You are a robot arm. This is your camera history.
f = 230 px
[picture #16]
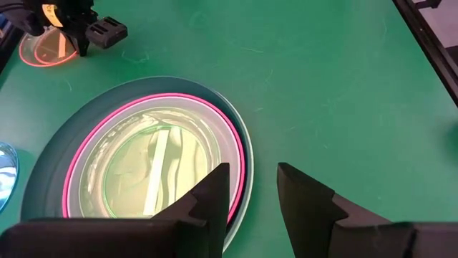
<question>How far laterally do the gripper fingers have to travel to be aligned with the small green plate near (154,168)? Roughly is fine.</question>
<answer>10 centimetres to the left</answer>
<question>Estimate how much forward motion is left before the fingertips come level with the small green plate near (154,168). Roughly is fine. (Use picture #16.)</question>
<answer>14 centimetres</answer>
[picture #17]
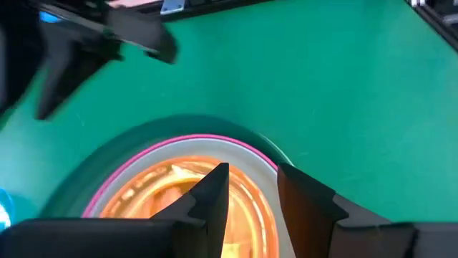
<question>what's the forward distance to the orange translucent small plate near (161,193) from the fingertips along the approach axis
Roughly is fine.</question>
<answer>8 centimetres</answer>
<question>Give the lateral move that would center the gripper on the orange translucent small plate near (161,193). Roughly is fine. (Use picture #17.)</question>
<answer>7 centimetres to the left</answer>
